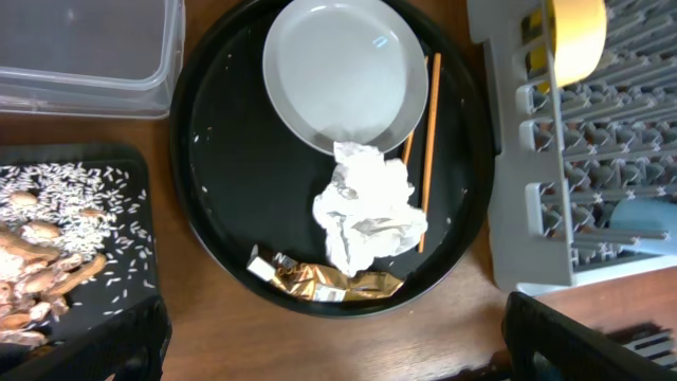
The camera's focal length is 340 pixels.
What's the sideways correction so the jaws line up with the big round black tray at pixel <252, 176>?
8.9 centimeters to the left.
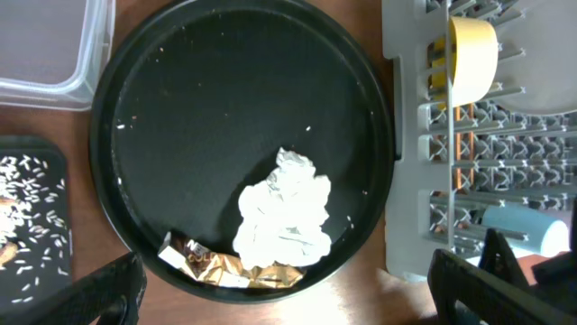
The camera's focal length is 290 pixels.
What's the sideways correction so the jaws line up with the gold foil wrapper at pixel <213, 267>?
8.1 centimeters to the left.
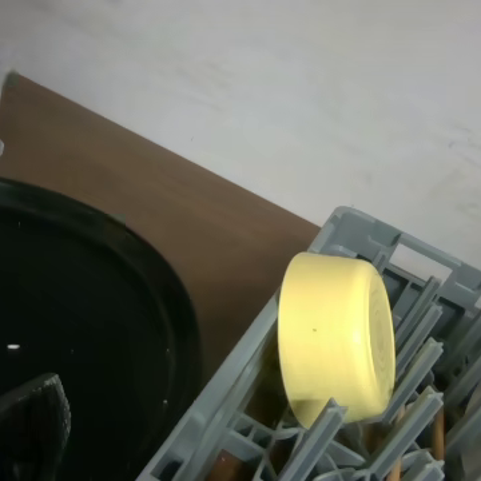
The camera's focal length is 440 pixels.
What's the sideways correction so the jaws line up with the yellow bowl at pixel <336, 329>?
3.5 centimeters to the right.
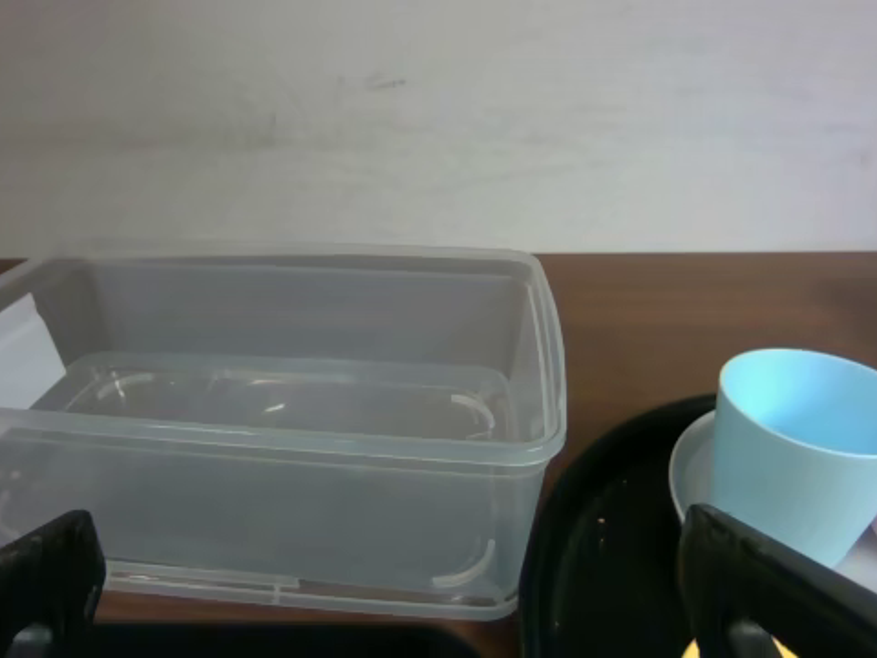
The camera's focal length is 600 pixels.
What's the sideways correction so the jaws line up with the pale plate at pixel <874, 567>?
22.8 centimeters to the right.
